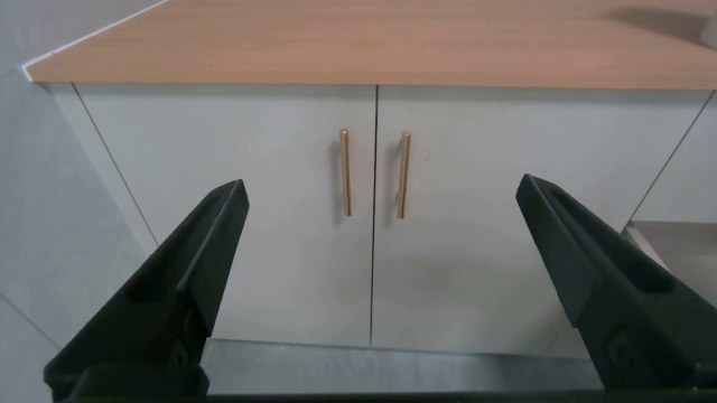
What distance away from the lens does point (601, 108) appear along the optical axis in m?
0.445

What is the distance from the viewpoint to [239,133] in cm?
49.4

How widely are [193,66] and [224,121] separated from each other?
7.6 centimetres

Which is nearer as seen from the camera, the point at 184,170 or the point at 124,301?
the point at 124,301

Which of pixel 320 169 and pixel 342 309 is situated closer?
pixel 320 169

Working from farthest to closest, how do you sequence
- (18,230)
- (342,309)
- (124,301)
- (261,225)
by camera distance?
(342,309) → (261,225) → (18,230) → (124,301)

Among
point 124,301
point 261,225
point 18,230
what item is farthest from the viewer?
point 261,225

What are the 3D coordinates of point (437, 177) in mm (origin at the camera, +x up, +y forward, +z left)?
(43, 530, -117)

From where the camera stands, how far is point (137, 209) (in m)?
0.604

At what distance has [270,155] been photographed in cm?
51.6

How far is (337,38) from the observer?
0.527 metres

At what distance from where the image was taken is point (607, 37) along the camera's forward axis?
57.2 centimetres

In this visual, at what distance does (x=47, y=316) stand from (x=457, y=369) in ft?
2.810

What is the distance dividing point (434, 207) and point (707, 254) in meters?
0.502

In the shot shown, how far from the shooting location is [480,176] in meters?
0.525

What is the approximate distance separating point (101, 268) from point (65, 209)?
12.1cm

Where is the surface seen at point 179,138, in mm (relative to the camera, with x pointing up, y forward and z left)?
(96, 503, 248)

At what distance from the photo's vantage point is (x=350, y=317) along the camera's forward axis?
797 mm

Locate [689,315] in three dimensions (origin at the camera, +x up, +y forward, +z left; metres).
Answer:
(-0.021, 0.070, -0.065)

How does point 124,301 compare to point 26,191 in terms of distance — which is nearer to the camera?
point 124,301

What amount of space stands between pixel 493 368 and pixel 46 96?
41.55 inches

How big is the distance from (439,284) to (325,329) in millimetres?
297

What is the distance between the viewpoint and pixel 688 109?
444 mm
